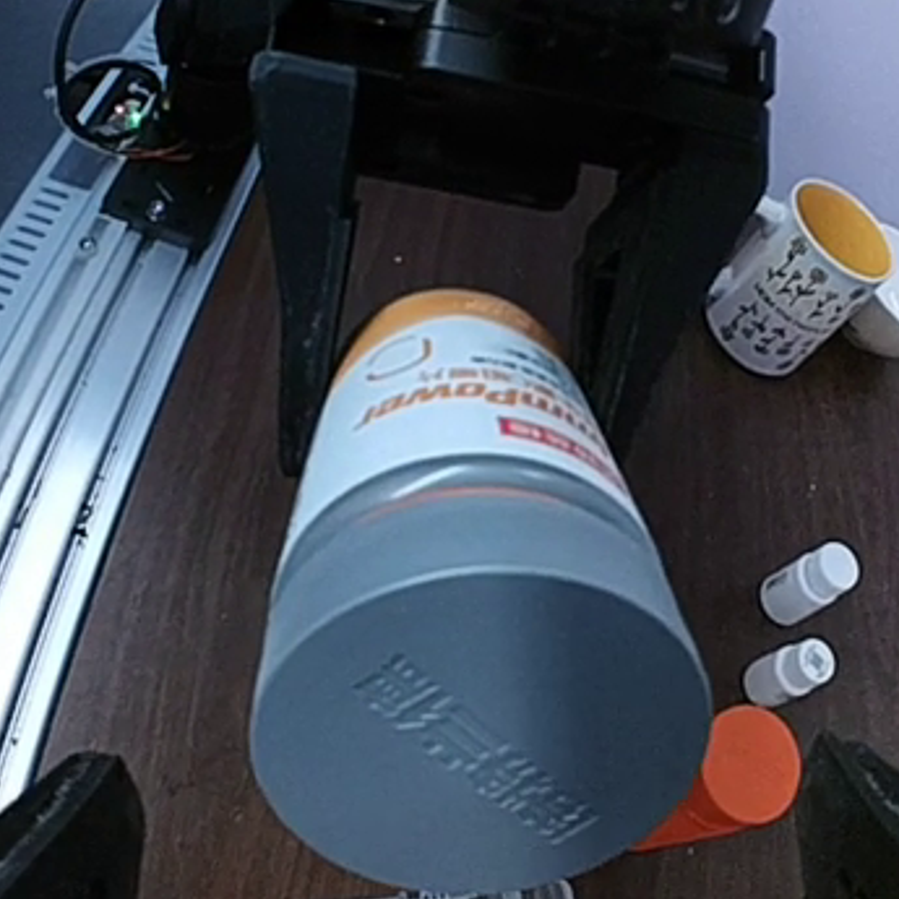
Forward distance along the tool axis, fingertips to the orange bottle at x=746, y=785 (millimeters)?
150

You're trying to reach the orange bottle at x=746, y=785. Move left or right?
right

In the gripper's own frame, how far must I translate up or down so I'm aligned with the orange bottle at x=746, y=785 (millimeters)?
down 203

